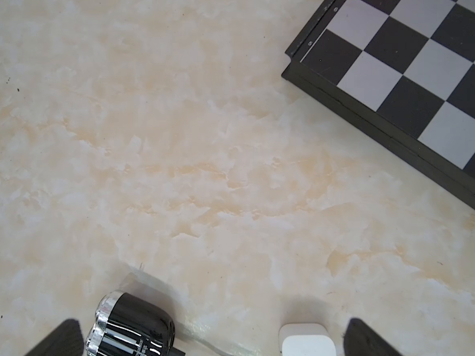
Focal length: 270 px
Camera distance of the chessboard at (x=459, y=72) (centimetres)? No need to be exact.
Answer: 21 cm
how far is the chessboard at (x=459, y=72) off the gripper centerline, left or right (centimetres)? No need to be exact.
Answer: Right: 19 cm
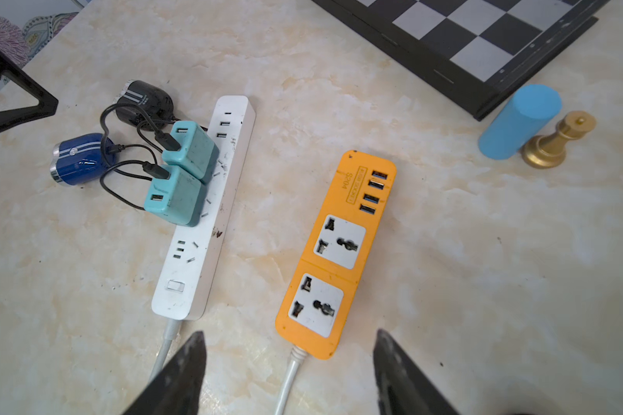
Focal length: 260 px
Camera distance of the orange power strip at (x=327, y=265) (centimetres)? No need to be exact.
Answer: 21 cm
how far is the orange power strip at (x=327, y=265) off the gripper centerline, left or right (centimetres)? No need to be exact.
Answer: Right: 3 cm
